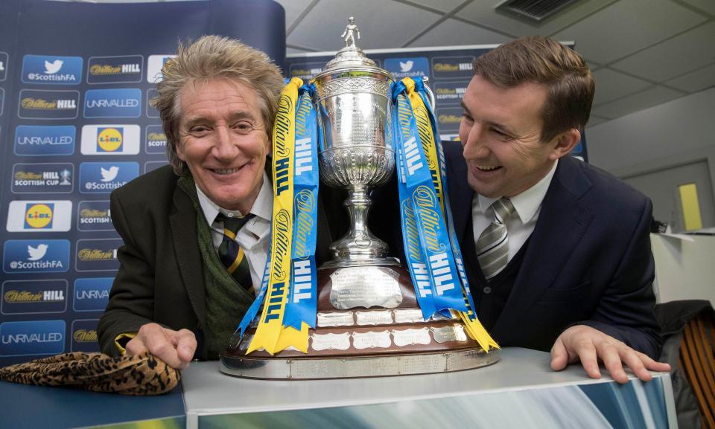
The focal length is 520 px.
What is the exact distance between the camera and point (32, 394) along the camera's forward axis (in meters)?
0.56

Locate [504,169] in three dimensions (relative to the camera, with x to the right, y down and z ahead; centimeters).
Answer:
(28, -9, 98)

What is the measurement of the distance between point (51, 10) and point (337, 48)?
6.83ft

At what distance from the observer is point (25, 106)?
2.16m

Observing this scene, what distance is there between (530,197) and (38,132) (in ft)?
6.68

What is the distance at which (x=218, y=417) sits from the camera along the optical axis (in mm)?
429

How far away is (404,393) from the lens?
19.0 inches

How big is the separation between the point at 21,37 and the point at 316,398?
234cm

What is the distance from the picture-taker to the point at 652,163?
17.9 ft

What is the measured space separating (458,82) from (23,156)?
2095mm

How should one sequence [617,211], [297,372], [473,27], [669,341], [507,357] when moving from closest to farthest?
[297,372] → [507,357] → [617,211] → [669,341] → [473,27]

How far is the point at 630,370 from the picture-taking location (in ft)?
1.89

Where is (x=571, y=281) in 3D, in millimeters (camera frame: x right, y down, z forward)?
(398, 124, 968)

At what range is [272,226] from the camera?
30.9 inches

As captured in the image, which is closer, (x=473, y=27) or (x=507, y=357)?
(x=507, y=357)

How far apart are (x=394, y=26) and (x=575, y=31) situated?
4.26 feet

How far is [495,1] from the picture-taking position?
10.4 ft

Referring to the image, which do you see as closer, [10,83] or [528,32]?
[10,83]

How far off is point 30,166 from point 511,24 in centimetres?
292

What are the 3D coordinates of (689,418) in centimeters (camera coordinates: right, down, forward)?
(66, 40, 103)

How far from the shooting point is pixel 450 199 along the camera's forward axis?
41.1 inches

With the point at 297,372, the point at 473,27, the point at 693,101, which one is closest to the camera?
the point at 297,372

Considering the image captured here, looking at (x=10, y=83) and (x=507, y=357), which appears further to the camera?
(x=10, y=83)
